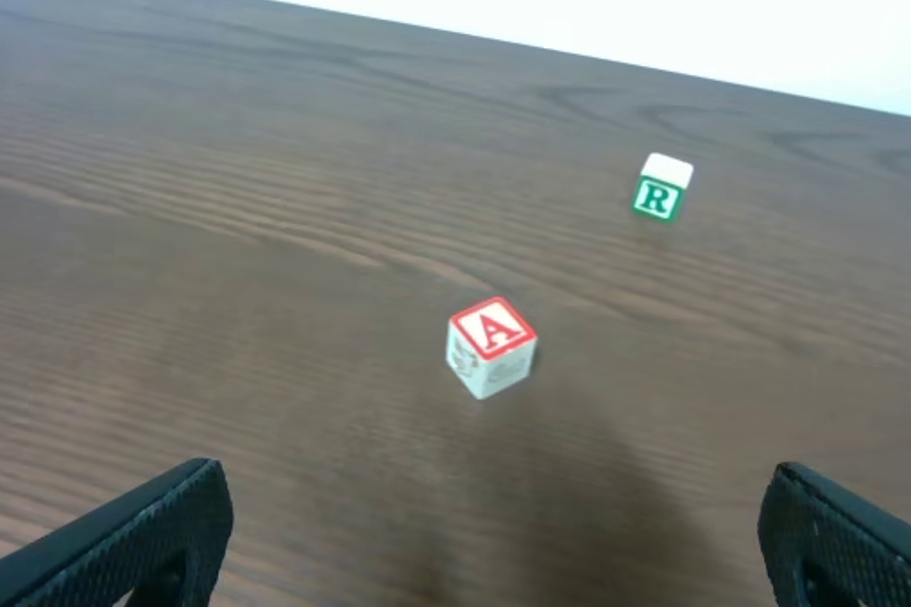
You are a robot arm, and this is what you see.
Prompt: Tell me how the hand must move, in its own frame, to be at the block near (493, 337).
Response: Right 0.1 centimeters, down 6.4 centimeters, forward 15.4 centimeters.

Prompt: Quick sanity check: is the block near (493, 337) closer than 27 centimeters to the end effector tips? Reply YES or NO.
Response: YES.

